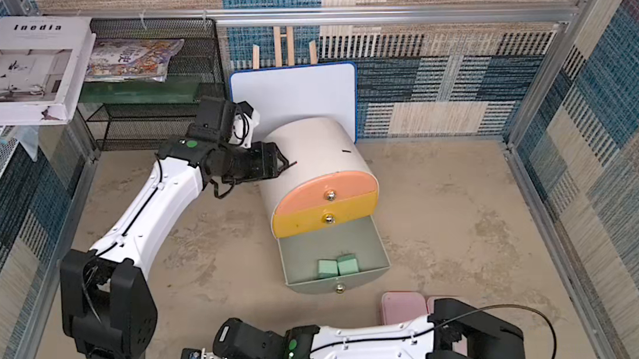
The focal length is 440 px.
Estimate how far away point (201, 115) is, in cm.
69.4
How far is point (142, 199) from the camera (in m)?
0.567
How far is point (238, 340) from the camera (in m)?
0.621
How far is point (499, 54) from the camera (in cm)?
107.3
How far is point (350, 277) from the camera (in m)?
0.906
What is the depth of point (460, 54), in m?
1.074
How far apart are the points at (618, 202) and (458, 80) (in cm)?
45.4
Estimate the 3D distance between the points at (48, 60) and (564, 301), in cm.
112.9
